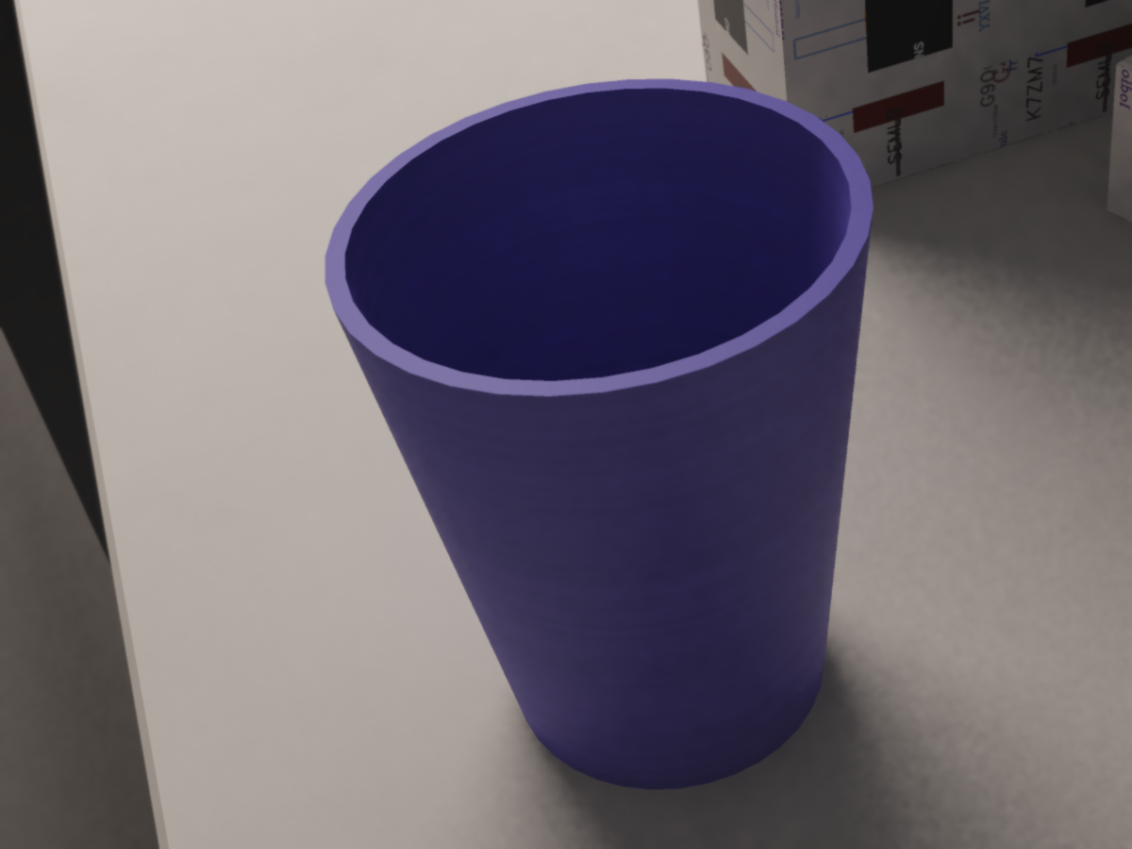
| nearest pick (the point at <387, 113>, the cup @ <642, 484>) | cup @ <642, 484> |
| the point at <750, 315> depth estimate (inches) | 11 |
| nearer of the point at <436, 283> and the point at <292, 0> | point at <436, 283> |
